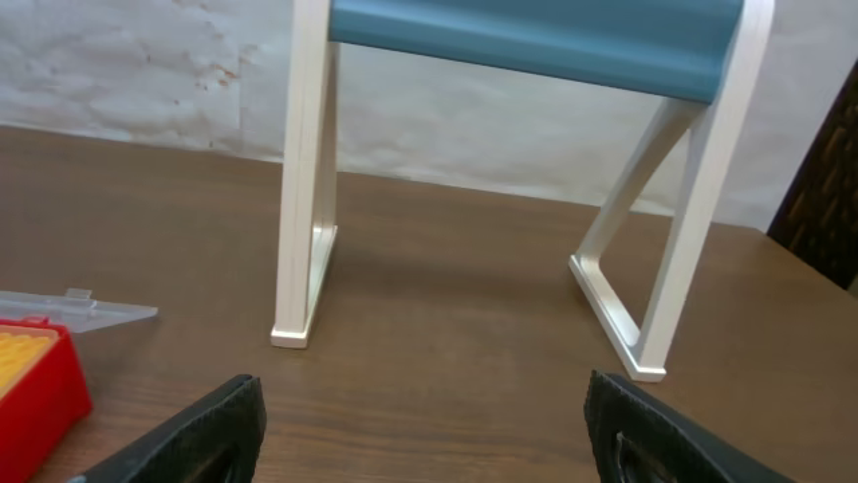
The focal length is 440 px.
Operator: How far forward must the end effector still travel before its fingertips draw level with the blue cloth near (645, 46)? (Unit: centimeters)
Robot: around 25.0 cm
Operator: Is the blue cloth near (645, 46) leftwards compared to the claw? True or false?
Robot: false
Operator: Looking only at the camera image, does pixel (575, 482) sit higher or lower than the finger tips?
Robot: lower
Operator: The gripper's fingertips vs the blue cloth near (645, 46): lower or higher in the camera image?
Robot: lower
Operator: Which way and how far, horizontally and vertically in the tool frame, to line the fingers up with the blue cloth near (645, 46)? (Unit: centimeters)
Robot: right by 14.0 cm; up by 5.5 cm
